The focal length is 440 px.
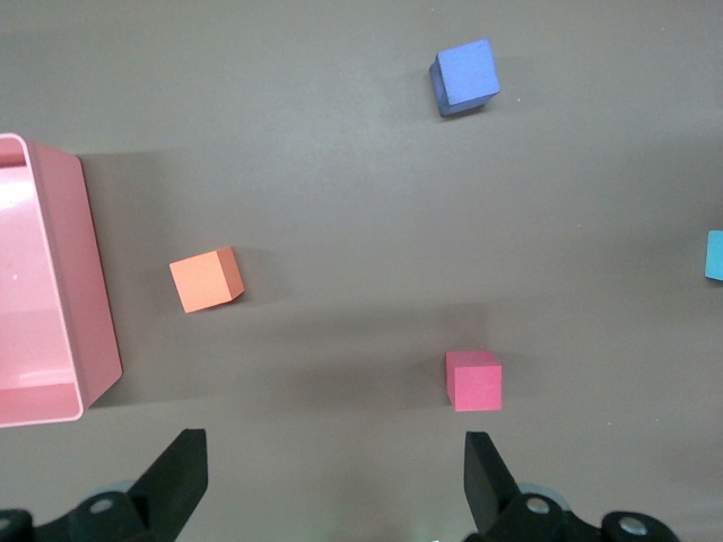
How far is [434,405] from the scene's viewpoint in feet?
2.00

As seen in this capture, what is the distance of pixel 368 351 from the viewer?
595mm

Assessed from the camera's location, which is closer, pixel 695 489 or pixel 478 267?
pixel 478 267

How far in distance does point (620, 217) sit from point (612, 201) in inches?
0.94

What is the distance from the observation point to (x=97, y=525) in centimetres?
9.6

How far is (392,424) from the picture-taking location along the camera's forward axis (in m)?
0.61

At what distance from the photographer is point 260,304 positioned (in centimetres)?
58.4

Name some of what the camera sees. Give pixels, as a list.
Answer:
- blue block [714,254]

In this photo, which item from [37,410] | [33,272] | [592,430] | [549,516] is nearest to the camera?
[549,516]

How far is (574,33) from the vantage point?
530 mm

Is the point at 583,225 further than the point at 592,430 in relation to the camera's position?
No

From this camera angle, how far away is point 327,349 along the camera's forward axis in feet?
1.95

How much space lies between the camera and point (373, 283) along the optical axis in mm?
580

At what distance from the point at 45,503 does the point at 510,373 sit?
2.269 ft

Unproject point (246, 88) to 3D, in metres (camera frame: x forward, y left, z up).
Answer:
(0.539, 0.146, 0.232)

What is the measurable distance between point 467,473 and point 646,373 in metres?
0.58

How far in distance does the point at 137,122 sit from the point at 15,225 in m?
0.21

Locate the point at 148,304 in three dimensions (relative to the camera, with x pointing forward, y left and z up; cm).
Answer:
(58.3, 29.0, -3.8)
